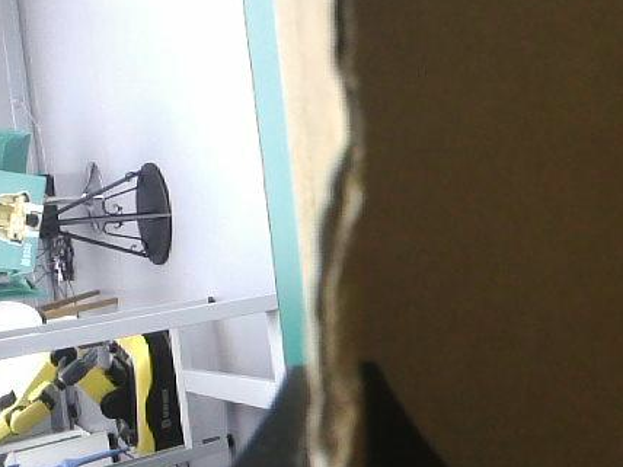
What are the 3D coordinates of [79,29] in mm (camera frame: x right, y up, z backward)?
(-1223, 1078, -3845)

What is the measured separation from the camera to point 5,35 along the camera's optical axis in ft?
14.392

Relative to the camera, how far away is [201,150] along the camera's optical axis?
280.5cm

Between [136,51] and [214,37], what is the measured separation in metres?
0.761

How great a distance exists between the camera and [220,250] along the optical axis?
9.018 feet

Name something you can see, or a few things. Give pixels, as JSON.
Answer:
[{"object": "box", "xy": [568, 205]}]

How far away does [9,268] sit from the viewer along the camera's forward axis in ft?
10.084

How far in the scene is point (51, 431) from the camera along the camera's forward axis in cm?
373.3

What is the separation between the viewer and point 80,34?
3852 mm

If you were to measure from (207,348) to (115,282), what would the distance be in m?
0.962

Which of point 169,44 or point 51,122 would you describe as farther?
point 51,122

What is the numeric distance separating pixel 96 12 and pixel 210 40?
1.231 m

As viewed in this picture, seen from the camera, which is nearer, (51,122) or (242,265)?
(242,265)

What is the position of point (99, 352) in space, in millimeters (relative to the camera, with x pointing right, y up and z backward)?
(-1006, -568, -3468)

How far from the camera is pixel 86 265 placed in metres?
4.110

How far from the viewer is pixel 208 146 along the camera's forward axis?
275.4 centimetres

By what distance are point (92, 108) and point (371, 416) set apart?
12.916ft

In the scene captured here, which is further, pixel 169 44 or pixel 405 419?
pixel 169 44
